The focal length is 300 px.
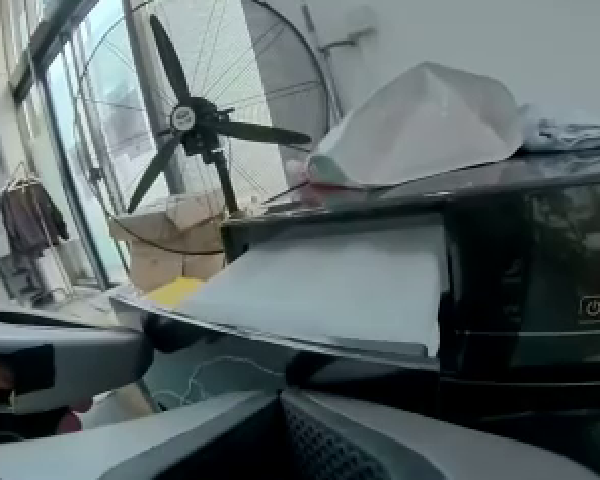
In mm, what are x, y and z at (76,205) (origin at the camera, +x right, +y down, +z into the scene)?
(-2039, -317, 2407)

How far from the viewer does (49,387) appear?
98mm

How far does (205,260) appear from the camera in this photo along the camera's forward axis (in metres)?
1.177

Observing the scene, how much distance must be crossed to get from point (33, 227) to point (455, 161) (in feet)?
10.654

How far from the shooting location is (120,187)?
2.015m

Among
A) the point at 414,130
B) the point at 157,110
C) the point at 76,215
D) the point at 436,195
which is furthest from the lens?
the point at 76,215

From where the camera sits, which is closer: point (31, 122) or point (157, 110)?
point (157, 110)

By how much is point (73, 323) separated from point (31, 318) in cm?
2.5

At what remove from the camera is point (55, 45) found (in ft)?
6.078

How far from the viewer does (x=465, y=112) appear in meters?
0.226

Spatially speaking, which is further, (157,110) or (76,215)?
(76,215)

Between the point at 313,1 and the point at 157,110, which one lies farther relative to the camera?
the point at 157,110

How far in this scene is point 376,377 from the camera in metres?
0.105

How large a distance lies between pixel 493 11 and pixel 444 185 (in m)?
0.794

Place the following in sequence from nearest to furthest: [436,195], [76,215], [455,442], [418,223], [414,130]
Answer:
[455,442], [436,195], [418,223], [414,130], [76,215]

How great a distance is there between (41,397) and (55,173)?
335.1cm

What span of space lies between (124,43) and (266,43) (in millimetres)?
1422

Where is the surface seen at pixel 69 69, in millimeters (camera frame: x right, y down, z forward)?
(-1782, -1335, 1857)

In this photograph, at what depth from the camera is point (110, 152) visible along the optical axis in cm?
192.1

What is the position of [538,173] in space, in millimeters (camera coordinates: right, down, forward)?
(143, -40, 157)

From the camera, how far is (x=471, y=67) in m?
0.685

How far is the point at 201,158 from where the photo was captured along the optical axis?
0.857 m

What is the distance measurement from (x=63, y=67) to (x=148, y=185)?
2.182 metres
